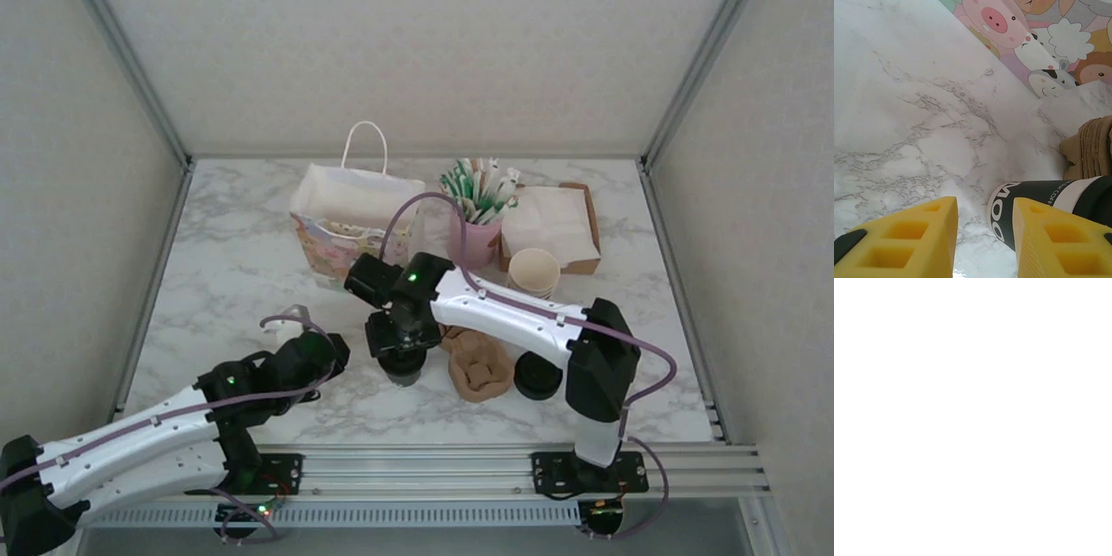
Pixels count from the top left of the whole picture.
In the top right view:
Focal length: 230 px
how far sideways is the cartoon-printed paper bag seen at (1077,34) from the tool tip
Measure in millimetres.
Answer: Right: 75 millimetres
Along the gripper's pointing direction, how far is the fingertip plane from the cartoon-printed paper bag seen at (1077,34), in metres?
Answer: 0.139 metres
